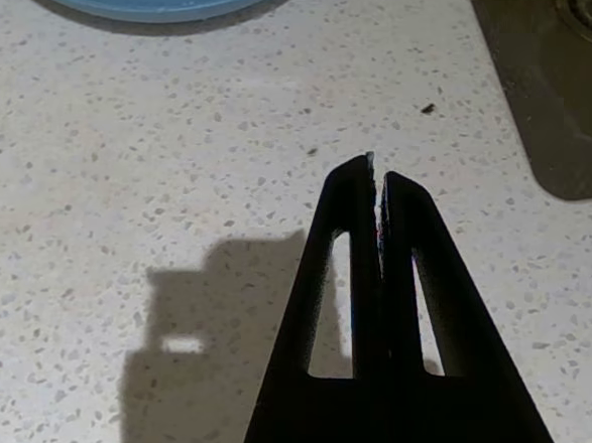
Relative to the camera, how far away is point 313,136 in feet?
0.968

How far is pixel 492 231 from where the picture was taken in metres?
0.278

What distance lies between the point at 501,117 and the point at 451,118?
0.078ft

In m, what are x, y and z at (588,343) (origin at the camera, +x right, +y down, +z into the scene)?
(0.116, 0.049, 0.259)

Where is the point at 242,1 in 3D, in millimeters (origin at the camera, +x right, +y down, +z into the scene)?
(-24, -102, 301)

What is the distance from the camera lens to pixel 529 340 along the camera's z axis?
259mm

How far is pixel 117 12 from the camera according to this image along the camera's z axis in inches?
11.64

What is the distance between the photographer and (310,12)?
0.323 m

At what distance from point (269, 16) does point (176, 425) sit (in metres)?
0.196

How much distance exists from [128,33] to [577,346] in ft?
0.803

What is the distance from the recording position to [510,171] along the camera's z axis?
289 millimetres

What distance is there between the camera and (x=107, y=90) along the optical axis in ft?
0.992

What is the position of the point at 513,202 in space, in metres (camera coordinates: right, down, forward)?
(0.095, -0.008, 0.283)

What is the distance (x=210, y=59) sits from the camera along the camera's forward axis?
31.1cm

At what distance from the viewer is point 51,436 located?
0.794 feet

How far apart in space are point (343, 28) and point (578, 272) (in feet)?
0.516

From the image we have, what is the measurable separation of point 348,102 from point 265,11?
6.6cm

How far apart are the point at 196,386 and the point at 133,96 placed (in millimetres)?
136
